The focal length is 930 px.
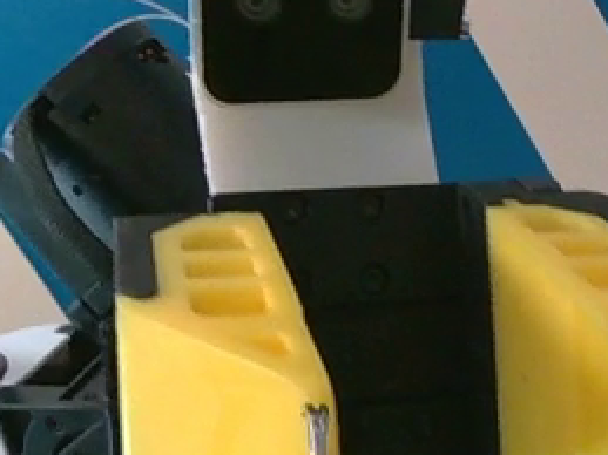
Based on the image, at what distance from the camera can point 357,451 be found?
0.602 feet

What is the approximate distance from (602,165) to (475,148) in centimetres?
11.6

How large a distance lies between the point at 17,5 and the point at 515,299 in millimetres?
662

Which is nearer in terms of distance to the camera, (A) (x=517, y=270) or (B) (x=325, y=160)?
(A) (x=517, y=270)

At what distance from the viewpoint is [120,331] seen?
0.126 m

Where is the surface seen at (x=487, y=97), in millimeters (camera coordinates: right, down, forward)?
(157, -112, 785)

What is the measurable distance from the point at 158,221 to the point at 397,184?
56 millimetres

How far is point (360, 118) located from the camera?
0.190 metres

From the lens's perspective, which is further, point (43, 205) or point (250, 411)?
point (43, 205)

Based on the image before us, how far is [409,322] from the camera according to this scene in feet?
0.613

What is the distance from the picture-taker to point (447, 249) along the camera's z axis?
0.187 m

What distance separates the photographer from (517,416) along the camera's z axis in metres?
0.163

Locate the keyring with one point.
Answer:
(313, 444)

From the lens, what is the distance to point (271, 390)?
110 mm

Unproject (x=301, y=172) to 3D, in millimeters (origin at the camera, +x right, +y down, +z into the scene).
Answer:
(0, -11, 189)

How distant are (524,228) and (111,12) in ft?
2.092

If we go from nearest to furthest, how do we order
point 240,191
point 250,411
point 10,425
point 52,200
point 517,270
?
1. point 250,411
2. point 517,270
3. point 240,191
4. point 52,200
5. point 10,425

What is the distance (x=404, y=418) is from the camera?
0.186m
